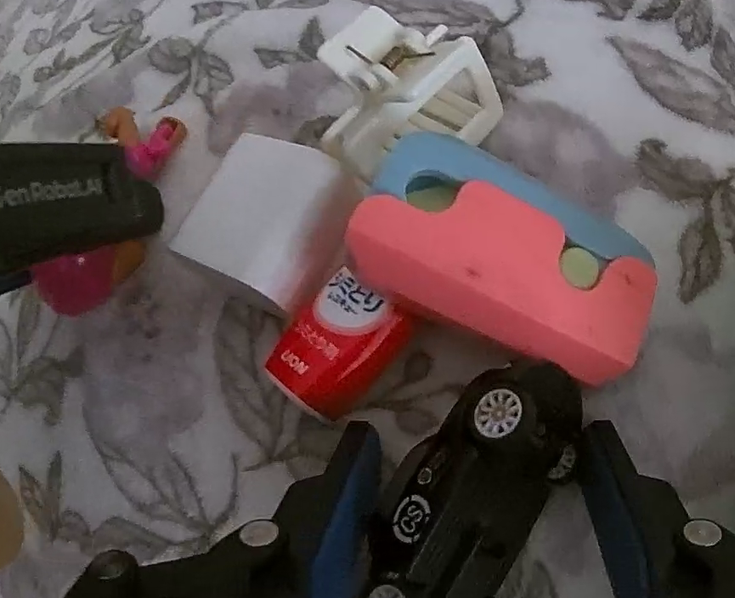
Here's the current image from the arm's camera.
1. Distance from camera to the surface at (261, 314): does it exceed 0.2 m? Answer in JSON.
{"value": false}
